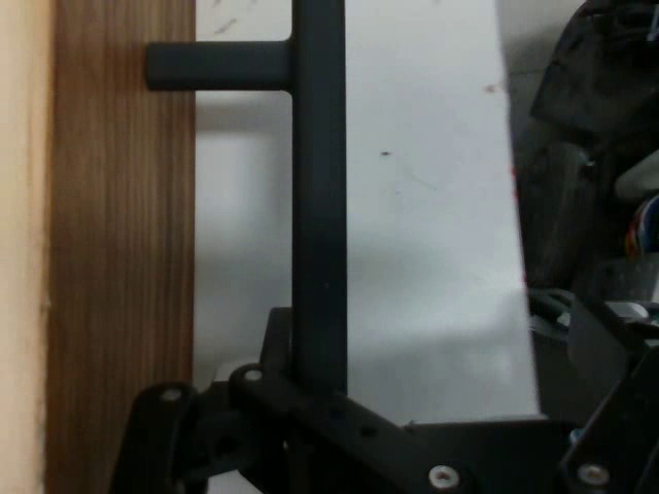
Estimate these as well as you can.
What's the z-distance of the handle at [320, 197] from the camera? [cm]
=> 15.0 cm
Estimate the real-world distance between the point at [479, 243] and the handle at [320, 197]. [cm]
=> 9.5 cm
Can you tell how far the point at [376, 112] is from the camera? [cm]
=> 23.4 cm
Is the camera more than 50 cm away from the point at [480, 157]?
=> no
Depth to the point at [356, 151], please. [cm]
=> 23.2 cm
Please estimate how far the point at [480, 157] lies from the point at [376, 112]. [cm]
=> 4.2 cm
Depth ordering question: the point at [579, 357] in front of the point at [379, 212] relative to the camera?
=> yes
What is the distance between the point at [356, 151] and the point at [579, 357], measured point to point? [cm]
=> 10.6 cm
